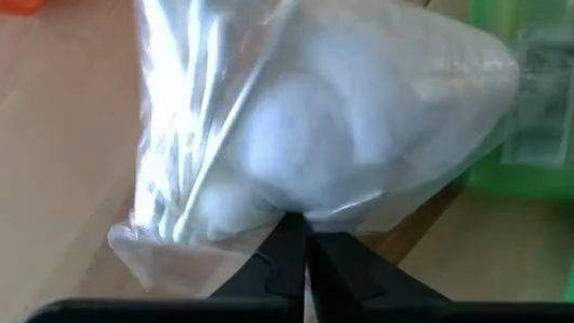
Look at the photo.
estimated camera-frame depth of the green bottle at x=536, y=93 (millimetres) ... 89
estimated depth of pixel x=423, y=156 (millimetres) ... 95
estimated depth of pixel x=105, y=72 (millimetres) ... 113
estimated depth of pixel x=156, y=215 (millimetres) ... 106
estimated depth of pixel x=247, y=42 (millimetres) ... 94
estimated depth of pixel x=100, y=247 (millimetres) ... 116
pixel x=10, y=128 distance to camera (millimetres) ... 114
